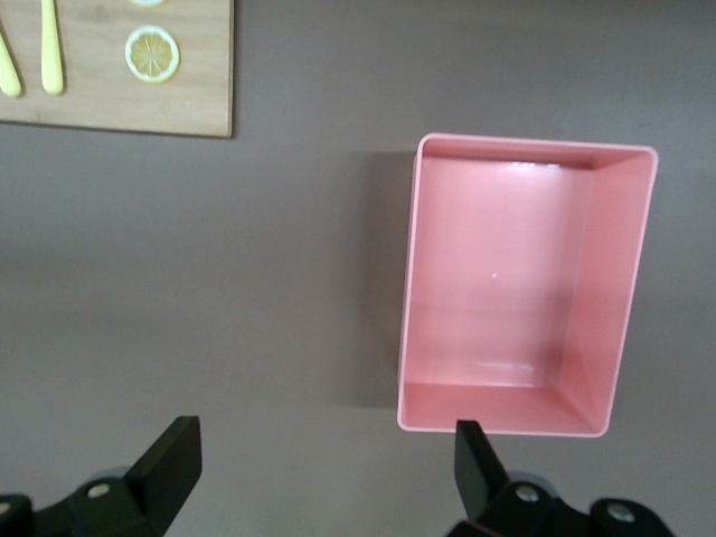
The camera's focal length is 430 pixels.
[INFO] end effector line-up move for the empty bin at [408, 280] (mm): right by 63 / up by 16
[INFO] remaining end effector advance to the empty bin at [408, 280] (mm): 289
